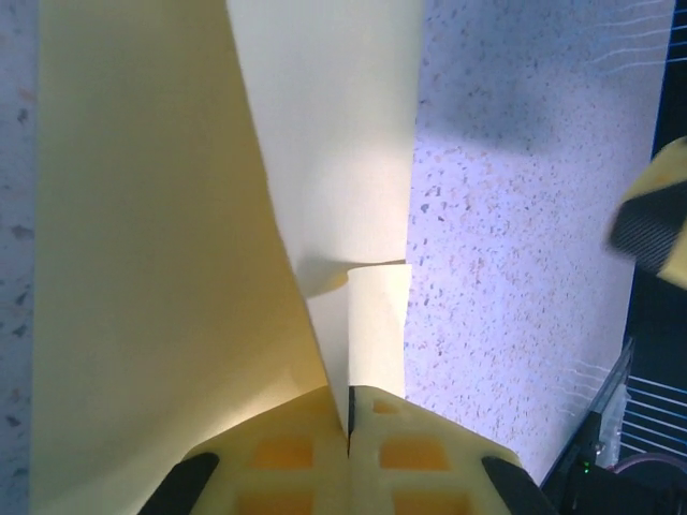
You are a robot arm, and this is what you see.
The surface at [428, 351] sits 160mm from the camera.
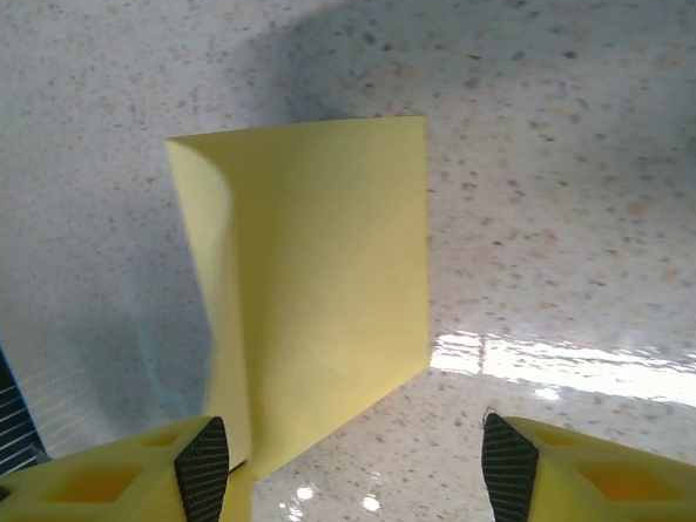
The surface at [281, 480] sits 277mm from the camera.
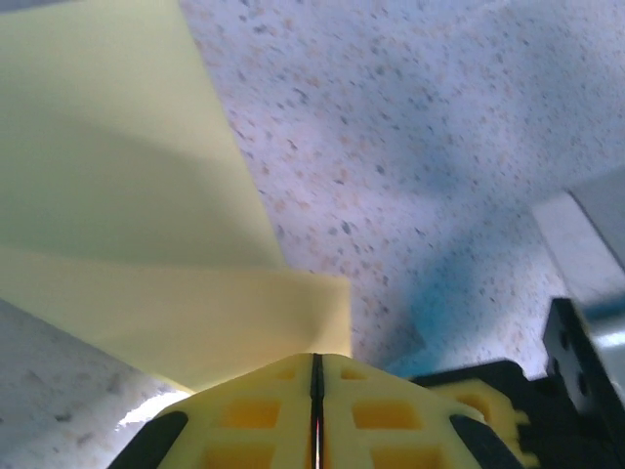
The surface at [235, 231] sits 108mm from the camera.
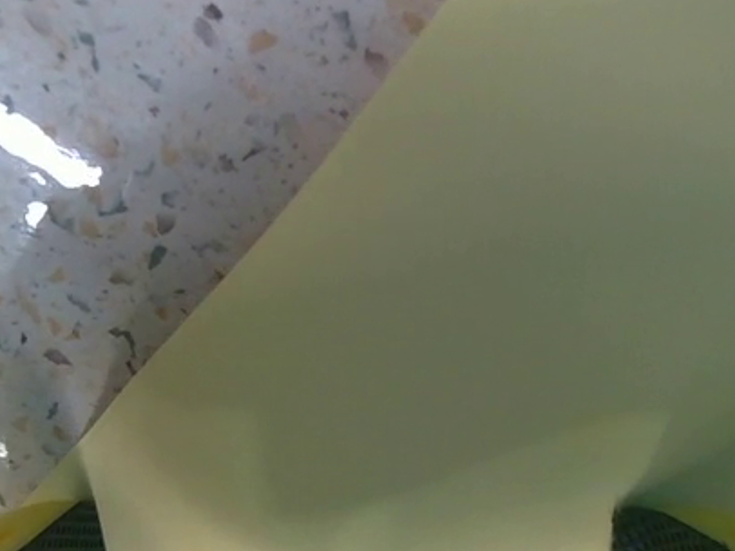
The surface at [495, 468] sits 86mm from the camera.
